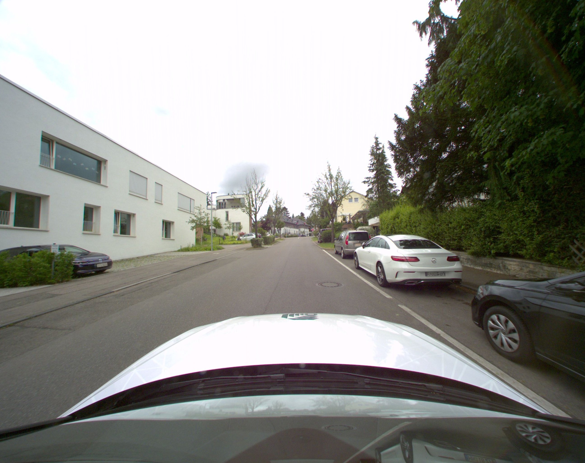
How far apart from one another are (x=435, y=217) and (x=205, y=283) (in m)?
9.51

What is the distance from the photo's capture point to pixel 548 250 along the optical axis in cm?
557

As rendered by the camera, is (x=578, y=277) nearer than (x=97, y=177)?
Yes

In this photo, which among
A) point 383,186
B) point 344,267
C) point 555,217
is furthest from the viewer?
point 383,186

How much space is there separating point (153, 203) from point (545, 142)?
79.3 ft

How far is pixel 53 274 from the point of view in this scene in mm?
7997

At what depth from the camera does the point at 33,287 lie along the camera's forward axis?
7.62 meters

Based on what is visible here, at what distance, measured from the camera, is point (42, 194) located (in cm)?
1162

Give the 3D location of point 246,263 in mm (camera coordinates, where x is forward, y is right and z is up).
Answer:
(11619, -2648, -1737)

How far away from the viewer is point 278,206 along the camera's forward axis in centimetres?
3776

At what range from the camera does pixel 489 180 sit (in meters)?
6.60

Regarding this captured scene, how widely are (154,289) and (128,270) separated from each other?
5465mm

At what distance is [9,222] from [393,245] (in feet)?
56.2

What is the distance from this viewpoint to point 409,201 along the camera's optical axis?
36.0ft

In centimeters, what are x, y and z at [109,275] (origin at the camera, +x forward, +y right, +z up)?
(932, -797, -191)

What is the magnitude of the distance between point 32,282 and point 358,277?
38.2ft

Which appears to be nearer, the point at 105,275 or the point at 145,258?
the point at 105,275

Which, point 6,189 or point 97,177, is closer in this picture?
point 6,189

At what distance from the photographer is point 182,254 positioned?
18.8m

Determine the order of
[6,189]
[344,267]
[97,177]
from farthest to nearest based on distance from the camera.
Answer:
1. [97,177]
2. [6,189]
3. [344,267]

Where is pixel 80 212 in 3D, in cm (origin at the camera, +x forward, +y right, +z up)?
(1361, -1341, 108)

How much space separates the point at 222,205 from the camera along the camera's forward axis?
182 feet

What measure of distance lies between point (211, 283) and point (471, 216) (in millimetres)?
9001
